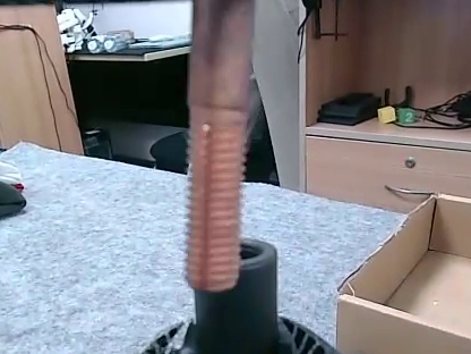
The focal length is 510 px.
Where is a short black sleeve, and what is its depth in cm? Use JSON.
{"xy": [238, 311], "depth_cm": 11.3}
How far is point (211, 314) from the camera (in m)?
0.115
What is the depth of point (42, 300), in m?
0.328
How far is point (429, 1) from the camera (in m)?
1.249
